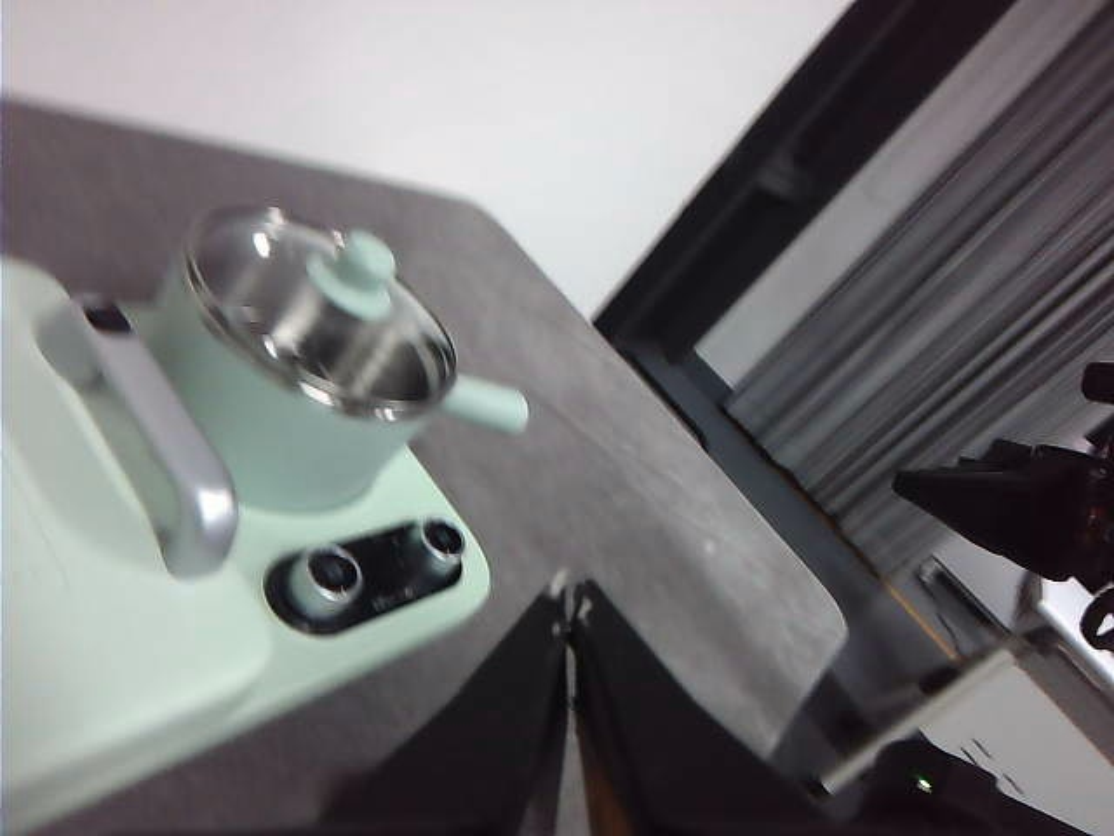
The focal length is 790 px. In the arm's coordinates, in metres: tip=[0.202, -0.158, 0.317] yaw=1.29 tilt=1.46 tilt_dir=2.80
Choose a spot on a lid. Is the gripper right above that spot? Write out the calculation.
Lid: at (310, 300)
Going straight down, the gripper lands: below the picture
Gap right in the picture ≈ -0.087 m
Gap up in the picture ≈ 0.299 m
Picture right, in the arm's axes = (cos(yaw), sin(yaw)) = (cos(1.29), sin(1.29)) = (0.277, 0.961)
Picture up, in the arm's axes = (-sin(yaw), cos(yaw)) = (-0.961, 0.277)
Move = gap right × picture right + gap up × picture up = -0.087 × (0.277, 0.961) + 0.299 × (-0.961, 0.277) = (-0.311, -0.001) m
Goal = tip + move = (0.202, -0.158) + (-0.311, -0.001) = (-0.109, -0.159) m
Length of the move = √((-0.311)² + (-0.001)²) = 0.311 m
Lined up (within 0.02 m)? 0.311 ≥ 0.02, so no
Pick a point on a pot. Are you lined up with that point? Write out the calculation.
Pot: at (307, 364)
Going straight down, the gripper lands: below the picture
Gap right in the picture ≈ -0.071 m
Gap up in the picture ≈ 0.266 m
Picture right, in the arm's axes = (cos(yaw), sin(yaw)) = (cos(1.29), sin(1.29)) = (0.277, 0.961)
Picture up, in the arm's axes = (-sin(yaw), cos(yaw)) = (-0.961, 0.277)
Move = gap right × picture right + gap up × picture up = -0.071 × (0.277, 0.961) + 0.266 × (-0.961, 0.277) = (-0.275, 0.005) m
Goal = tip + move = (0.202, -0.158) + (-0.275, 0.005) = (-0.073, -0.153) m
Length of the move = √((-0.275)² + 0.005²) = 0.275 m
Lined up (within 0.02 m)? 0.275 ≥ 0.02, so no
